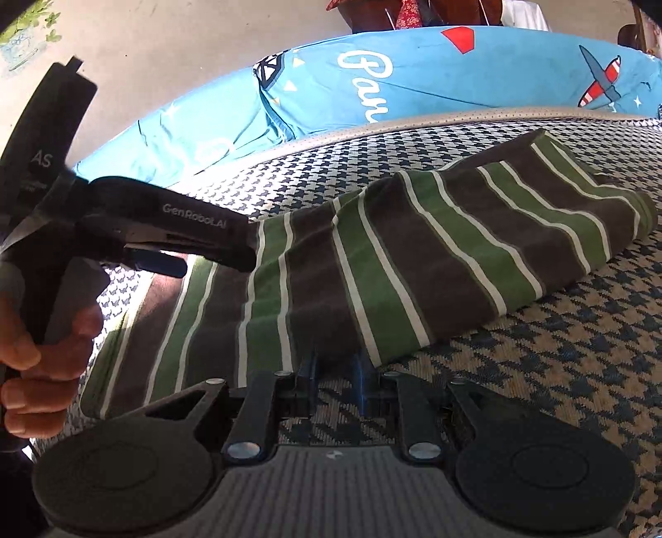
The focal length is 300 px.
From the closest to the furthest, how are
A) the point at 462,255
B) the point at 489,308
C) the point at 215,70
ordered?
the point at 489,308 < the point at 462,255 < the point at 215,70

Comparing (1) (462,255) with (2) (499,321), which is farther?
(1) (462,255)

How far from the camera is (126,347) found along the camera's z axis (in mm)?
218

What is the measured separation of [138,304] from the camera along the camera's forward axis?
25.1 cm

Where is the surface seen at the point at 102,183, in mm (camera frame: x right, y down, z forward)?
(-95, -43, 95)

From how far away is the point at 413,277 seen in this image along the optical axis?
19.1cm

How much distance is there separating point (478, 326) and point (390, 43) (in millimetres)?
456

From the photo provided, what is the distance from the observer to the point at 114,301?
302 millimetres

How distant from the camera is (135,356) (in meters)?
0.211

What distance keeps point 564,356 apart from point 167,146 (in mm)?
632

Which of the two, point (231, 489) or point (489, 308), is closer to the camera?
point (231, 489)

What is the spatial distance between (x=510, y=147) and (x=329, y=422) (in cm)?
28.7

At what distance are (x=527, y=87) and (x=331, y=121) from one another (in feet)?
1.128

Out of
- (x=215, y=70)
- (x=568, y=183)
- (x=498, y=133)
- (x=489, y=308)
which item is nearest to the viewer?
(x=489, y=308)

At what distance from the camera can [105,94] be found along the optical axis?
25.78 inches

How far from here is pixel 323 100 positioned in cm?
42.2

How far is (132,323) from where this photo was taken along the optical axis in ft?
0.773

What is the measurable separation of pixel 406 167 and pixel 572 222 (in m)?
0.193

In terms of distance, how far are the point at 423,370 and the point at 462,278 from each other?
2.43 inches

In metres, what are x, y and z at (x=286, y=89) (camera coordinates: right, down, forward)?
(-0.076, -0.317, 0.418)

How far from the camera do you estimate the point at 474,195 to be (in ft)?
0.760

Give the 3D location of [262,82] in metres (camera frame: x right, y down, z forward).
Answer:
(-0.115, -0.335, 0.415)

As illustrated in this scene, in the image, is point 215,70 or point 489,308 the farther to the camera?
point 215,70
